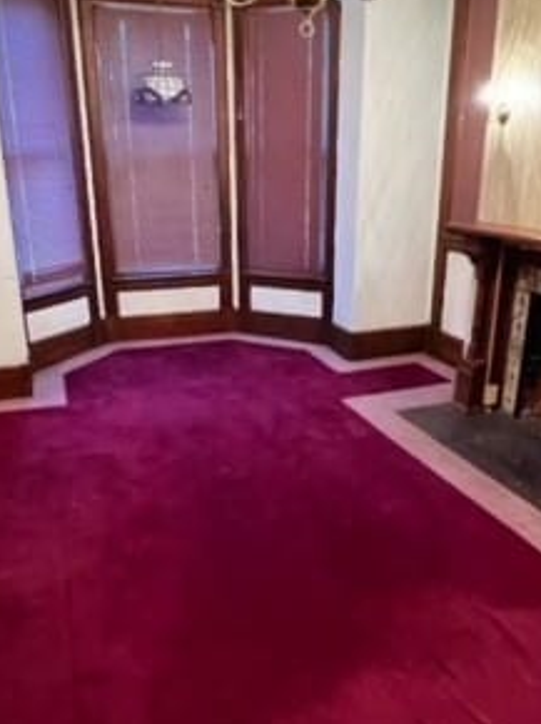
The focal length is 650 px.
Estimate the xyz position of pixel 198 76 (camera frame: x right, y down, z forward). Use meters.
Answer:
(-0.55, -2.19, 5.10)

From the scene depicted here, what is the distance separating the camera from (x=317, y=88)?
16.1 feet

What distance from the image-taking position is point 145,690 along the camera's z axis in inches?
76.9

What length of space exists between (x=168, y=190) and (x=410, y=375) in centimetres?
240

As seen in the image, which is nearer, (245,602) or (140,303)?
(245,602)

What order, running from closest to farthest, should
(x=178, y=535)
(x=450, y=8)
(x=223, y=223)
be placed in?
(x=178, y=535) → (x=450, y=8) → (x=223, y=223)

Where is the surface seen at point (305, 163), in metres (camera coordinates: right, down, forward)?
(0.27, -1.52, 5.08)

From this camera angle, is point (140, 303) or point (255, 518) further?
point (140, 303)

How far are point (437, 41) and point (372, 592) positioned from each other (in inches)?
148

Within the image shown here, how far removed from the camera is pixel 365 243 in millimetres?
4731

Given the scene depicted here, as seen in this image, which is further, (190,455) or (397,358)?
(397,358)

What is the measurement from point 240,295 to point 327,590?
139 inches

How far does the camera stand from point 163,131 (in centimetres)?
512

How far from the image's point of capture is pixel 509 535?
272cm

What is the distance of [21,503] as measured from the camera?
2.97 m

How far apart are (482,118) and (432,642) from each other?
3.40 m

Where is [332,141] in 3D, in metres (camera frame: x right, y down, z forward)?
(0.46, -1.62, 4.88)

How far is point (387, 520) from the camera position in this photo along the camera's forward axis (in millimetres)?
2840

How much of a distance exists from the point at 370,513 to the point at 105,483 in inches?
50.1

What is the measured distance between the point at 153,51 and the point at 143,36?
119 millimetres

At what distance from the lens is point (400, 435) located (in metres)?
3.67

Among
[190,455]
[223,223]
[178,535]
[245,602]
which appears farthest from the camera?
[223,223]

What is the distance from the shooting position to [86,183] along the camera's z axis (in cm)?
502
